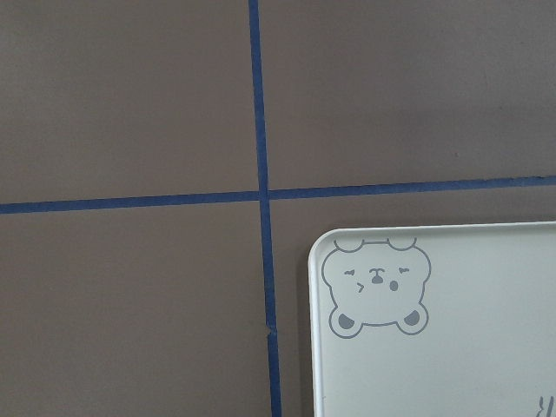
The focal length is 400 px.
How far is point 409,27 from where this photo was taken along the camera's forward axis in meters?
0.433

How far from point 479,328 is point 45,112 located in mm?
494

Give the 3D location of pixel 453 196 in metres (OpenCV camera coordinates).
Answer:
(0.184, -0.015, 0.424)

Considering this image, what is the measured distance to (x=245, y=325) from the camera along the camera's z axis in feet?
1.323

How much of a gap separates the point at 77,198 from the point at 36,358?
16.0 centimetres

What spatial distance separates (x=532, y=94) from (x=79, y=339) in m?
0.534

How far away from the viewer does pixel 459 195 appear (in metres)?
0.425

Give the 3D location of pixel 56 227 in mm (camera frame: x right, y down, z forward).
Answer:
(-219, 16, 399)

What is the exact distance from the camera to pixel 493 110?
433mm

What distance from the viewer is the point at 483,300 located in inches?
16.43

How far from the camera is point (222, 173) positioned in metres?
0.412

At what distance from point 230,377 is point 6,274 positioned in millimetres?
241

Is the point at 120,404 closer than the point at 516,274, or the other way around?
the point at 120,404

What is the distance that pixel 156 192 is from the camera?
1.335 ft

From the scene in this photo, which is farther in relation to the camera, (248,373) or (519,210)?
(519,210)

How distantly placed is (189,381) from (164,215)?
0.166m

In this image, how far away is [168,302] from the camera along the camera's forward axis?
0.401 meters

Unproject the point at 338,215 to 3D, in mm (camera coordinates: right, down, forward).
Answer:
(62, 4, 416)

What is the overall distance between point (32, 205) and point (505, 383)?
510 millimetres

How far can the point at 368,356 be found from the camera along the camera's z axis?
0.405 metres
